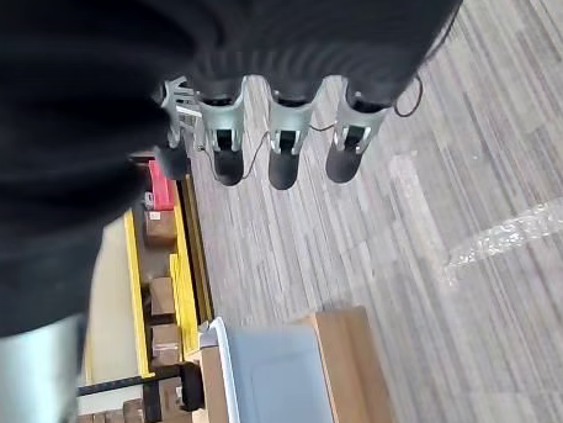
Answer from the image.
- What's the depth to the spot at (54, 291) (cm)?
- Roughly 7.3 cm.
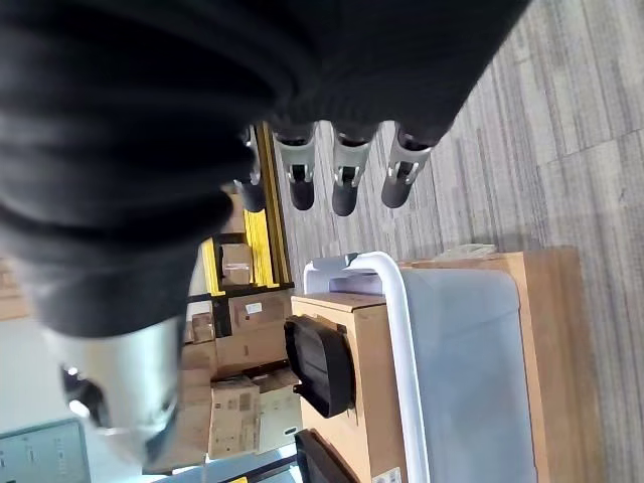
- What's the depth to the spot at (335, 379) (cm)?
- Roughly 49.2 cm.
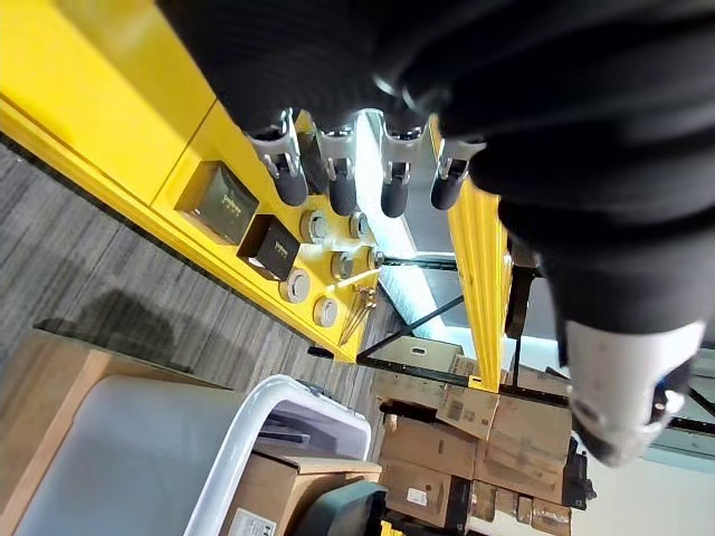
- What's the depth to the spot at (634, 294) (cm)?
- Roughly 6.5 cm.
